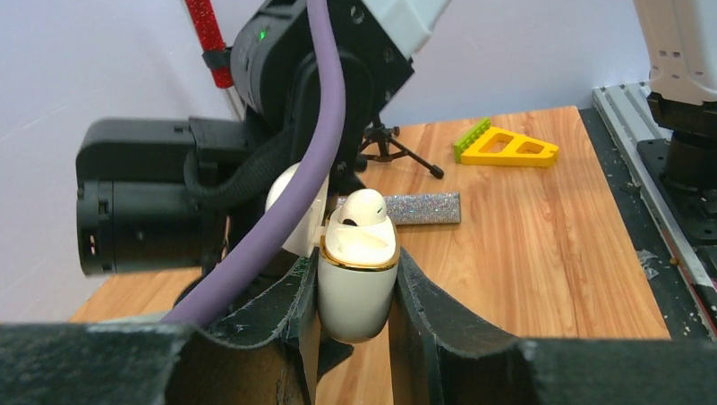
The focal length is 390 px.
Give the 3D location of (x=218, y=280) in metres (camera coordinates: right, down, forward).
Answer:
(-0.032, 0.018, 0.088)

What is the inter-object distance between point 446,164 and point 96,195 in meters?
0.524

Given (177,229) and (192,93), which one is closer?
(177,229)

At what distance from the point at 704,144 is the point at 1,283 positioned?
2.674 ft

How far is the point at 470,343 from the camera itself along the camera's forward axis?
64 millimetres

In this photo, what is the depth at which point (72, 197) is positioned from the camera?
55.3 cm

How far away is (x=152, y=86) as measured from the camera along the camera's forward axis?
0.693 metres

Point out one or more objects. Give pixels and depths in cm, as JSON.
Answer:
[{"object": "glittery strip", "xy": [417, 208], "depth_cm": 49.0}, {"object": "white charging case", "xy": [358, 287], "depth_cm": 9.9}]

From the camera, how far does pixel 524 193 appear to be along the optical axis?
1.669 feet

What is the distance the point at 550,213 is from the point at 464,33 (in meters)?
0.389

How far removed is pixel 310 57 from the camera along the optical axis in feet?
0.504

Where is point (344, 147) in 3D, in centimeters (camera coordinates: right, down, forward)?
(-0.6, -2.5, 17.2)

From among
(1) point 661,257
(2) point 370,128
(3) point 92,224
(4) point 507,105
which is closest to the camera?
(3) point 92,224

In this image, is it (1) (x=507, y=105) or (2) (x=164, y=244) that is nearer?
(2) (x=164, y=244)

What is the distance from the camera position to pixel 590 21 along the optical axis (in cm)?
63.4

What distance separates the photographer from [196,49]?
0.797m

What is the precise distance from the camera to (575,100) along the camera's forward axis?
0.712 metres

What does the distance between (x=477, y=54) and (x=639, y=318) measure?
52.8 cm
